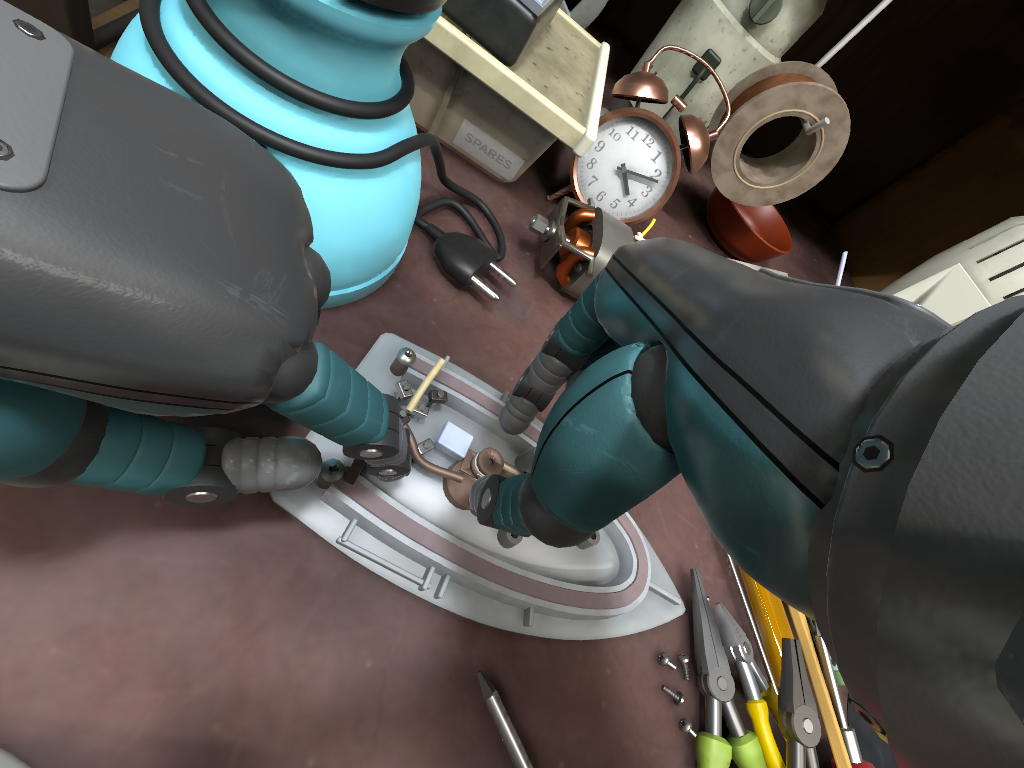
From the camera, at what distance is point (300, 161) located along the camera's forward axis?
0.16 metres

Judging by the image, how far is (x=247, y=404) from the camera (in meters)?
0.09

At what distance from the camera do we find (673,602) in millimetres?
235

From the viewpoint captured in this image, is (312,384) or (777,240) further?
(777,240)

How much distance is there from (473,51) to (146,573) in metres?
0.27

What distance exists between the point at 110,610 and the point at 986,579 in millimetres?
188

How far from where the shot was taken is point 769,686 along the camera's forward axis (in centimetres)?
22.5

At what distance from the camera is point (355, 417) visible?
0.367 feet

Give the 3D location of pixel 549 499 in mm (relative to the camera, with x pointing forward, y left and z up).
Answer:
(108, -9, -27)

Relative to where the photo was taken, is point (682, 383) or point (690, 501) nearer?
point (682, 383)

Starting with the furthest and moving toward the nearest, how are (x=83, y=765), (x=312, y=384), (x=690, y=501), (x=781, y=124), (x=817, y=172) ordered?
(x=781, y=124) > (x=817, y=172) > (x=690, y=501) > (x=83, y=765) > (x=312, y=384)

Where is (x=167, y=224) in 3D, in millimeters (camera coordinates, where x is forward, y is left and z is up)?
(73, 55, 25)

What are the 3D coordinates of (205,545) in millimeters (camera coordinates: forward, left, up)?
(151, 101, -53)

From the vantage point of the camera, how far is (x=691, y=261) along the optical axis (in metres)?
0.10

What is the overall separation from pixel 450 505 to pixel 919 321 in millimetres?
168

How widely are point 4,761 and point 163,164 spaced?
145 millimetres

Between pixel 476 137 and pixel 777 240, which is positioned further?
pixel 777 240

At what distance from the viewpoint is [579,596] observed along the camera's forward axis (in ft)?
0.66

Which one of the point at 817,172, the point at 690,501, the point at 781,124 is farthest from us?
the point at 781,124

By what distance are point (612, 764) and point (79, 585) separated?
0.658 feet

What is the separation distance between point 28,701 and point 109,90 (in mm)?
149

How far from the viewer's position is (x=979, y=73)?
0.58m

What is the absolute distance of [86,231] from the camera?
2.52 inches
